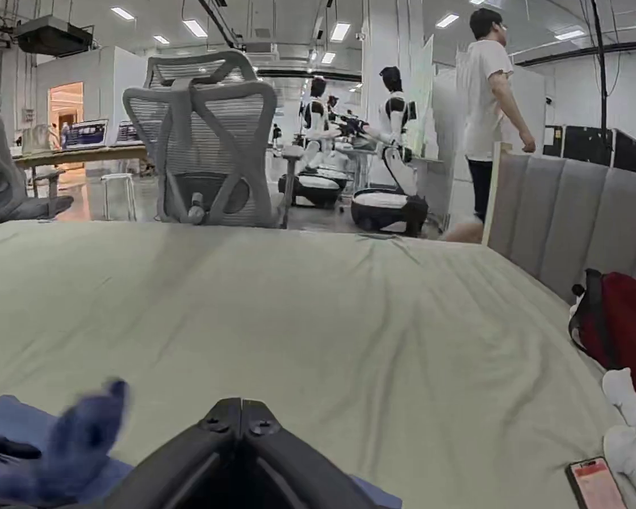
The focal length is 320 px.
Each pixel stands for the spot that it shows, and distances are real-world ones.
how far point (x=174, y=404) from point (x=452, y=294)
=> 24.1 inches
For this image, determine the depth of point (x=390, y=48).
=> 200.5 inches
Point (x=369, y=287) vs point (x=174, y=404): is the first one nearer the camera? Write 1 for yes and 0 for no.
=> 0
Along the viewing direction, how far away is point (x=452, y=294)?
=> 27.8 inches
